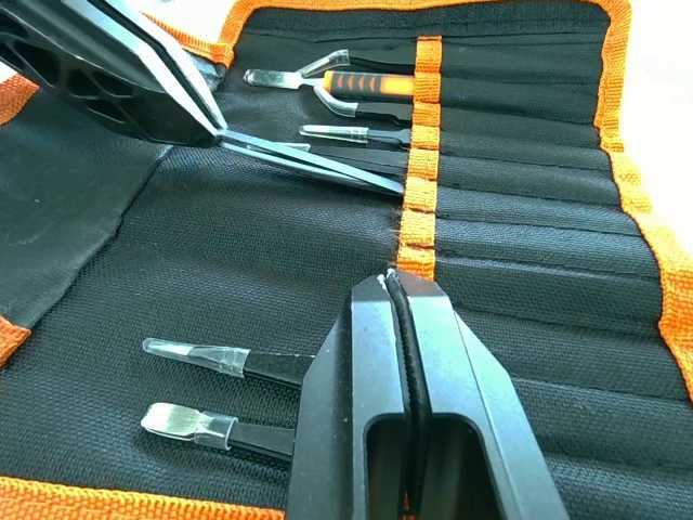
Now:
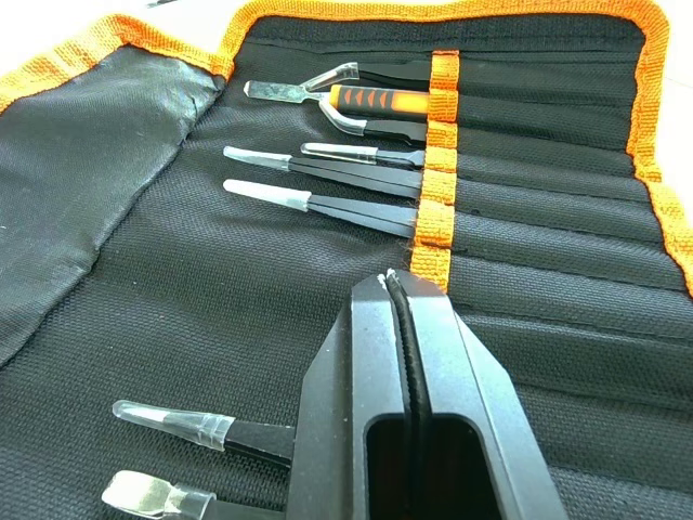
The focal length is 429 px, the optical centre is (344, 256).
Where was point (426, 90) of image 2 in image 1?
[411, 74]
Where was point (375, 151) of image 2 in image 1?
[366, 130]
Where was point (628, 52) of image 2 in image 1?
[595, 33]
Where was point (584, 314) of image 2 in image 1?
[553, 256]
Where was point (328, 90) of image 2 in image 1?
[322, 76]
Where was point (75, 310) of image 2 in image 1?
[104, 267]
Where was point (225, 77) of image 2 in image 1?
[226, 65]
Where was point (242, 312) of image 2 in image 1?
[253, 264]
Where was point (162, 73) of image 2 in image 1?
hidden
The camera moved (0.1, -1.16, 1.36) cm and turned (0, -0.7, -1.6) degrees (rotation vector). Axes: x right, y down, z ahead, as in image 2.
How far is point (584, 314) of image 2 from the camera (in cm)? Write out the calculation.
Match in image 1: (553, 256)
Lens distortion: small
Without the rotation = (553, 256) rotated by (0, 0.7, 1.6) degrees = (559, 262)
Disparity in y = 262 - 314 = -52 px
Pixels from centre = 262 - 256 = 6 px
Depth = (focal length × move down - pixels from centre × move ahead) / disparity = (429 × (-1.16) - 6 × 1.36) / (-52) = (-497.64 - 8.16) / (-52) = -505.8 / (-52) = 9.7 cm
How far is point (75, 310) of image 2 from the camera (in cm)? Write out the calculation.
Match in image 1: (104, 267)
Lens distortion: small
Without the rotation = (104, 267) rotated by (0, 0.7, 1.6) degrees = (111, 260)
Disparity in y = 260 - 310 = -50 px
Pixels from centre = 260 - 256 = 4 px
Depth = (focal length × move down - pixels from centre × move ahead) / disparity = (429 × (-1.16) - 4 × 1.36) / (-50) = (-497.64 - 5.44) / (-50) = -503.08 / (-50) = 10.1 cm
